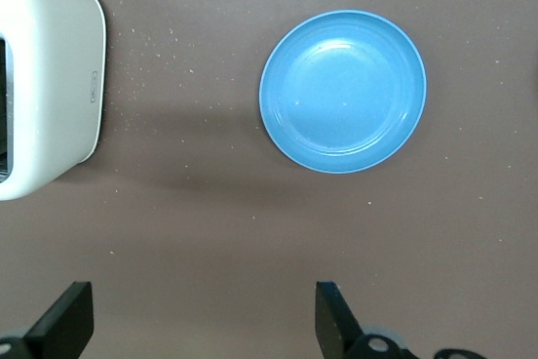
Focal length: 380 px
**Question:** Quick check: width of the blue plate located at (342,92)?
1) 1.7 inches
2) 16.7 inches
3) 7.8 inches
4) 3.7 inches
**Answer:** 3

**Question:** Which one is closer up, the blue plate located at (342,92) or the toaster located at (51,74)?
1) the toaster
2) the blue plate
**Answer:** 1

